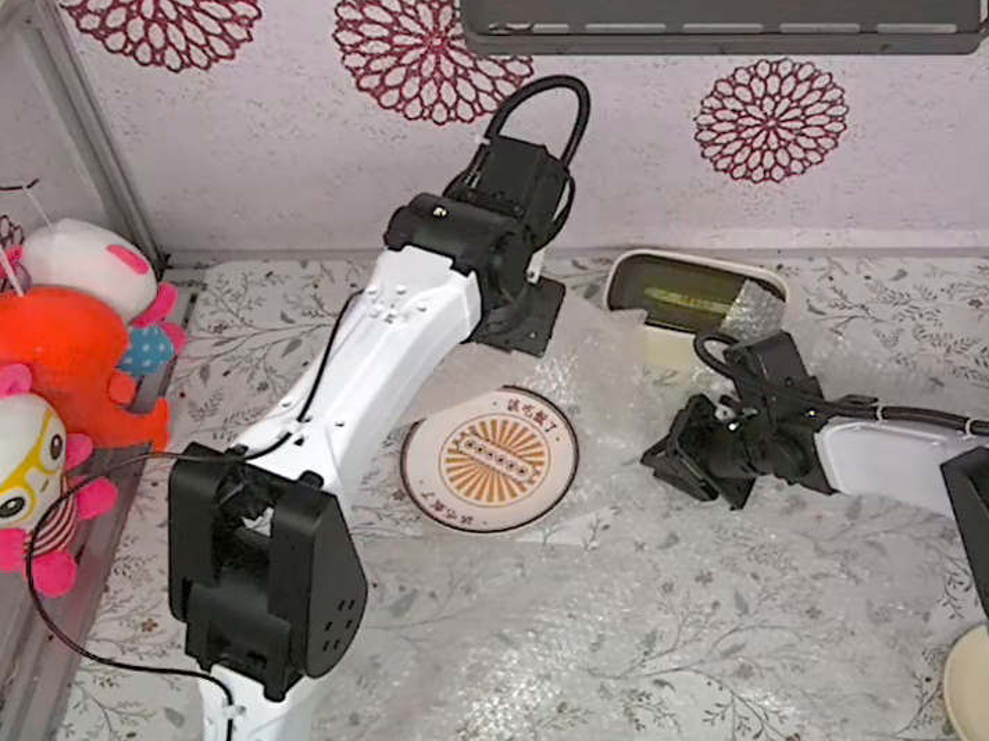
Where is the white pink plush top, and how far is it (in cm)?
(72, 253), 95.9 cm
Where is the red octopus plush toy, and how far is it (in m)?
(21, 326), 0.908 m
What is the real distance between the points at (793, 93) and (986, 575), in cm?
66.2
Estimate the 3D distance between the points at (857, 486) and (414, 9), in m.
0.64
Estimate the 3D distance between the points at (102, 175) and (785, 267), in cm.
78.9
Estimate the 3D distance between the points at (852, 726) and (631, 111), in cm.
66.3
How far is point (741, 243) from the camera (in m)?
1.29
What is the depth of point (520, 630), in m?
0.92
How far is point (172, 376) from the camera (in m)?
1.13
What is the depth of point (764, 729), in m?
0.88
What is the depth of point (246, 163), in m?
1.18
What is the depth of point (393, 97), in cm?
111.6
